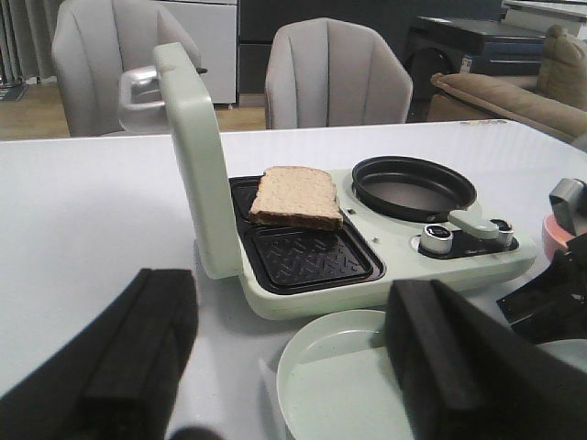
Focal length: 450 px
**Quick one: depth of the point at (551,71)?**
Close to 1877 millimeters.

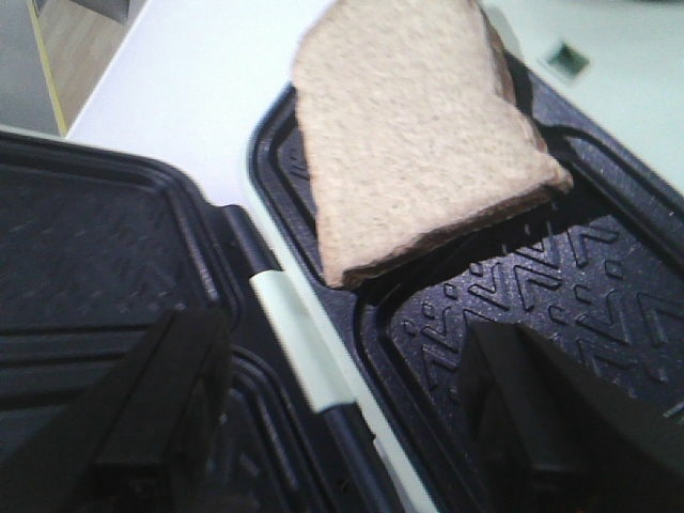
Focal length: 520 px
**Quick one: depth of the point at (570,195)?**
Close to 192 millimeters.

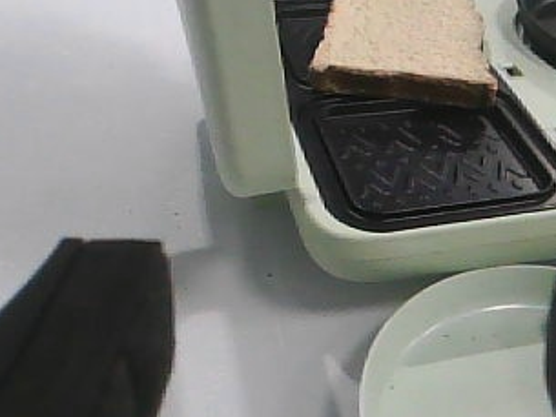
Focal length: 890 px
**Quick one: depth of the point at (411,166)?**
Close to 465 millimeters.

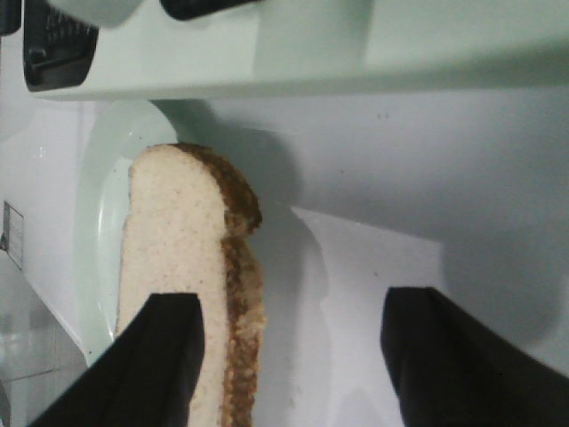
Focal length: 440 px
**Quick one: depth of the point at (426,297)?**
Close to 96 millimeters.

